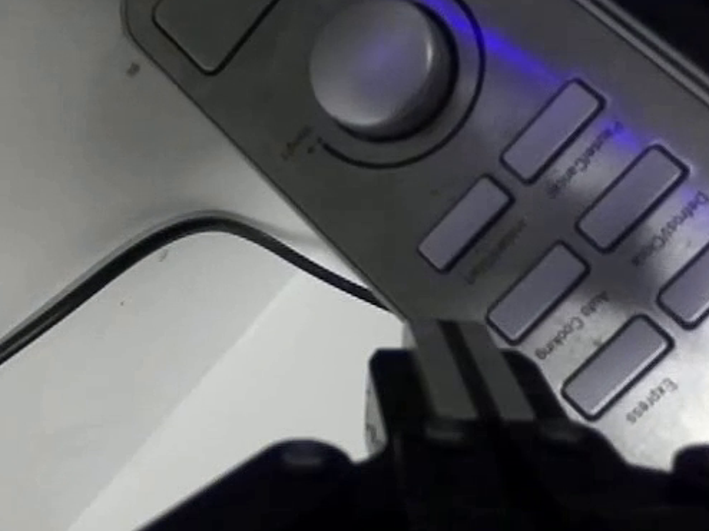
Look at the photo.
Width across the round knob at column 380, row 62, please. About 0.032 m.
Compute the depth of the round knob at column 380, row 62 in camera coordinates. Roughly 0.218 m.
